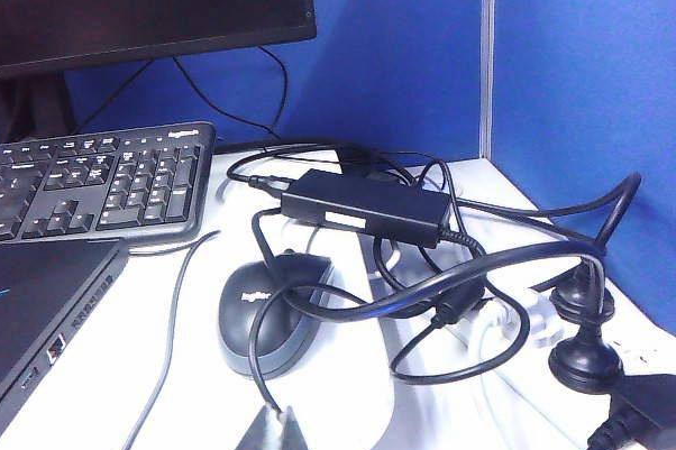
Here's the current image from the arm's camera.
- My fingers vs the power adapter at (366, 204): how far apart, left to right in inches? Reply in plain English.
- 1.5in right.
- Tool tip moves 5in along its heading. Still short of the power adapter at (366, 204) afterwards? Reply YES or NO.
- YES.
- Going 2.2in along the direction the fingers point: short of the grey mouse at (285, 332) still? Reply YES or NO.
- YES.
